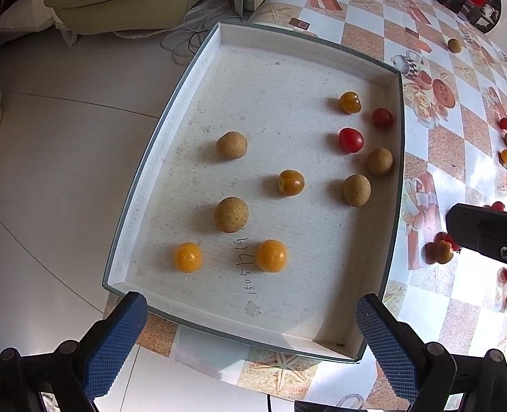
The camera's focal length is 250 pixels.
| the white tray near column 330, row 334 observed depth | 188 mm |
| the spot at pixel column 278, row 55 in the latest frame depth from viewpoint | 253 mm |
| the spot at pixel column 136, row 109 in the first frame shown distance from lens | 918 mm |
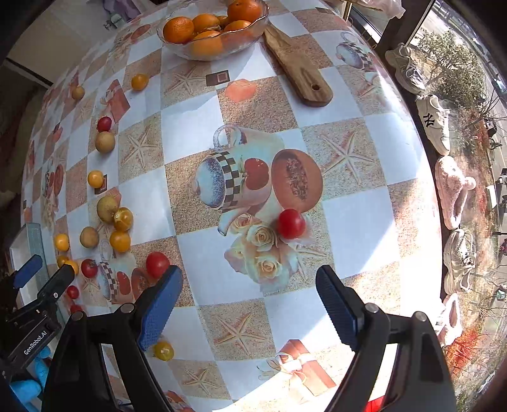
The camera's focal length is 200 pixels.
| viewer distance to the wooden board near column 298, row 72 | 146 mm |
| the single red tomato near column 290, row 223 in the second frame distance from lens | 136 mm |
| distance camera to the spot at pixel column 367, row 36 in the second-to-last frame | 274 mm |
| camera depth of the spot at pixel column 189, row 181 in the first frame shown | 217 mm |
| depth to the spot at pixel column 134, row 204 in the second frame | 171 mm |
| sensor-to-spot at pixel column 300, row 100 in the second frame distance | 153 mm |
